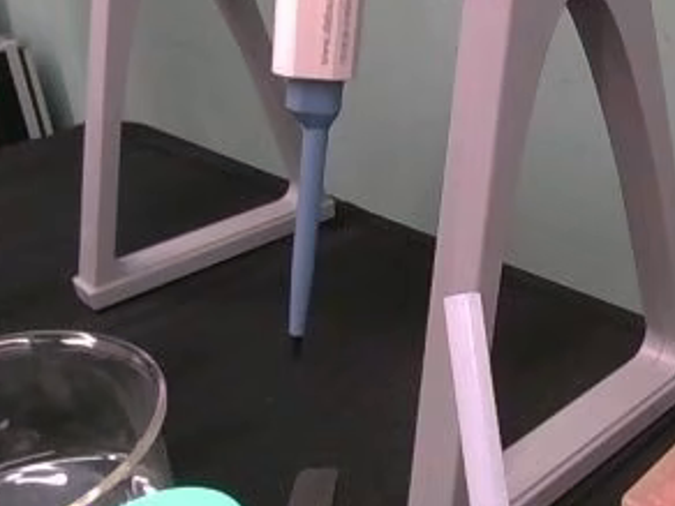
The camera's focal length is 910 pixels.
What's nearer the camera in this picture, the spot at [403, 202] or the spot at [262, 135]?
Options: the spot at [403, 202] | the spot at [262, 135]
the spot at [403, 202]
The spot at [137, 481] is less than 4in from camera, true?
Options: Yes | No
No
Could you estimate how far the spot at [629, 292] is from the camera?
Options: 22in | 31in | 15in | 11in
31in
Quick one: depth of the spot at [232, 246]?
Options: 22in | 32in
22in
